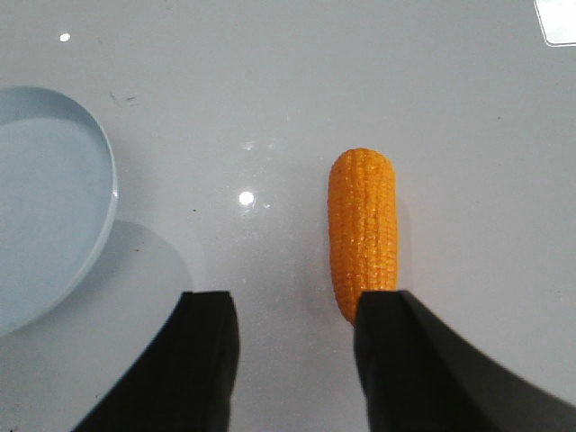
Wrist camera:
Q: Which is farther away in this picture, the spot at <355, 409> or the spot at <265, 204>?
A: the spot at <265, 204>
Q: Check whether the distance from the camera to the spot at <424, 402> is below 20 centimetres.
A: yes
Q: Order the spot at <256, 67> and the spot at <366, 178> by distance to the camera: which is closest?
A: the spot at <366, 178>
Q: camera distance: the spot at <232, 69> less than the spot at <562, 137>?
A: no
